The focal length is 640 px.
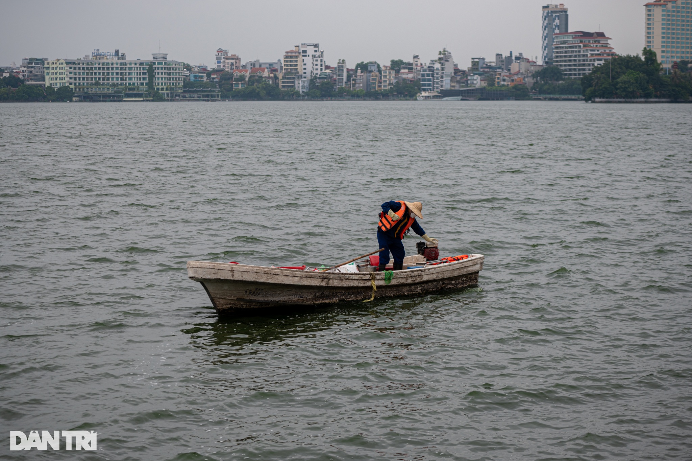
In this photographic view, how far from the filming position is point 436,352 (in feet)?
35.6

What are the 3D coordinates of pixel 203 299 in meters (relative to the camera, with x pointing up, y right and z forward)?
(-1.43, -2.94, 13.27)

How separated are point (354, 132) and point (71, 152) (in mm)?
31999

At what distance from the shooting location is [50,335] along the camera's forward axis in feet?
36.4

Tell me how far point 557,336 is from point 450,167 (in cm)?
2628

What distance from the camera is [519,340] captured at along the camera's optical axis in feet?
37.5

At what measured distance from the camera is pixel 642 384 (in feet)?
31.9

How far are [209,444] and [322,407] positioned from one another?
1.65m

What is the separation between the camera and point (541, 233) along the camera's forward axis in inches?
799

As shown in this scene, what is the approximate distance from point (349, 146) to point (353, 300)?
38.2 m

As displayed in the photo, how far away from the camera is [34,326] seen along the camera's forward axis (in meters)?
11.5

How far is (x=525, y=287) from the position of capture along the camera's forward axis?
14.6 metres

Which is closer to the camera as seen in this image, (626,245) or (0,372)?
(0,372)

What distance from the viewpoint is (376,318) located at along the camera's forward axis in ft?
40.8

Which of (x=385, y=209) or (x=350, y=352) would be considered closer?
(x=350, y=352)

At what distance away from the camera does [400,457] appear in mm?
7746

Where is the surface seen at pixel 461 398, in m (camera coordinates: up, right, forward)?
(-2.39, 1.64, 9.16)

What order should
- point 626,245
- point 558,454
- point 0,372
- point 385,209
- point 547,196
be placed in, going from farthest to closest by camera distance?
point 547,196 > point 626,245 > point 385,209 > point 0,372 > point 558,454

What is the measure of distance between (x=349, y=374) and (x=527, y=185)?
22.5m

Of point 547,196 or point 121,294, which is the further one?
point 547,196

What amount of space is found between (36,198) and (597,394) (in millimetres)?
22305

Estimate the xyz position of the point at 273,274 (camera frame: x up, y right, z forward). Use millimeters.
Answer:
(-805, -1335, 11812)

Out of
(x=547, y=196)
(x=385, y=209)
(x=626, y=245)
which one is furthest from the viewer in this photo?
(x=547, y=196)
